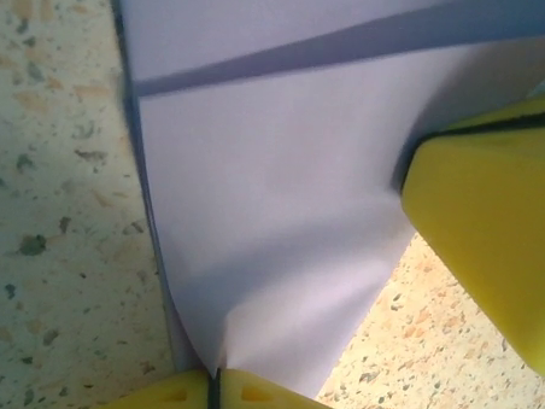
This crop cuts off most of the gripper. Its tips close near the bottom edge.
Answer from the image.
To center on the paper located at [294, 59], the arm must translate right.
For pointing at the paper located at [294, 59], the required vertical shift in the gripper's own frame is up.
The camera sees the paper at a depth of 7 cm.
